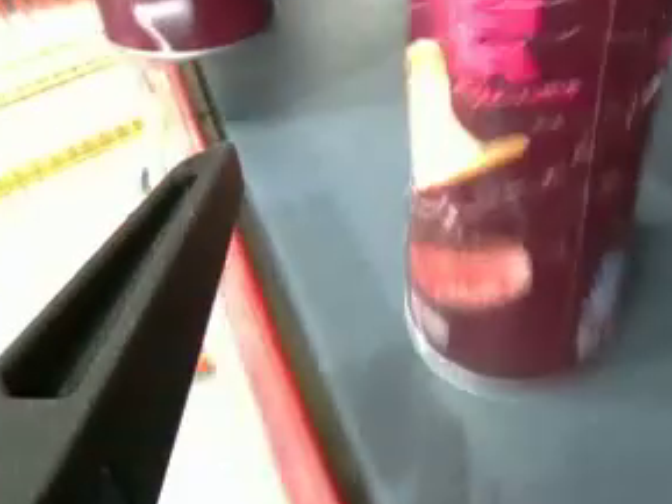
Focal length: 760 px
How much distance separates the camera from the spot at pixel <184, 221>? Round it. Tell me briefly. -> From where the picture was taken, the spot at pixel <184, 221> is about 4 inches away.
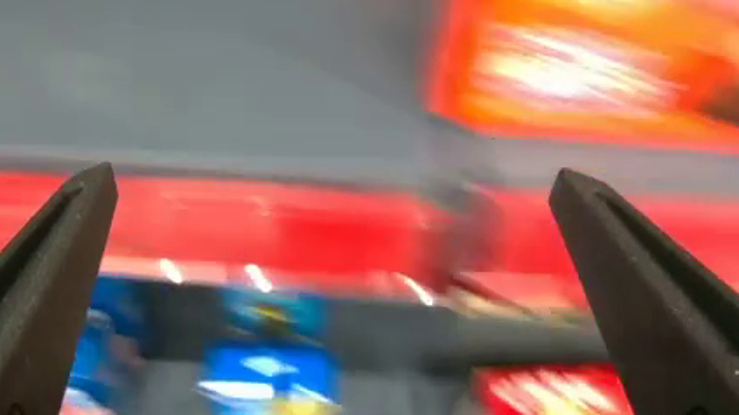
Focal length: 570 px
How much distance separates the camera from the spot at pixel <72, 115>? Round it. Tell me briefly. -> From where the picture was taken, the spot at pixel <72, 115> is about 9 inches away.
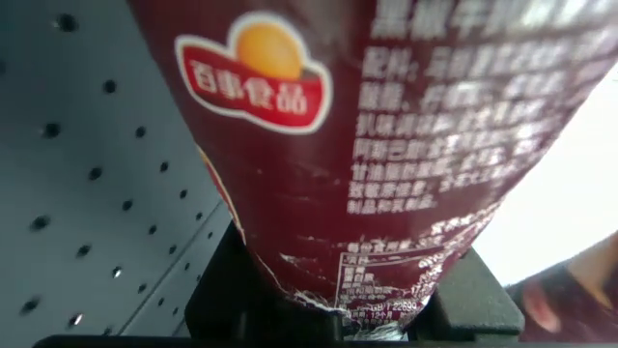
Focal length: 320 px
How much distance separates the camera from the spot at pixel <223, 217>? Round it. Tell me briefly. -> From where the picture was taken, the spot at pixel <223, 217> is about 9 inches away.
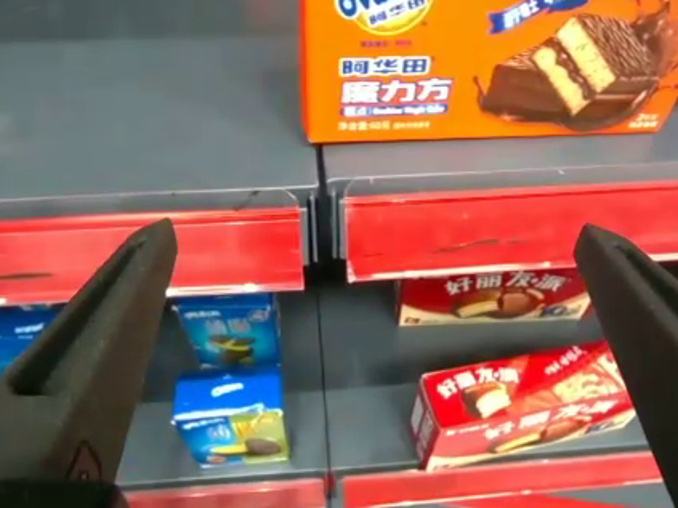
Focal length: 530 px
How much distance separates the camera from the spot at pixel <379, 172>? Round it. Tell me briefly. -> From where the picture was taken, the spot at pixel <379, 172> is about 9 inches away.
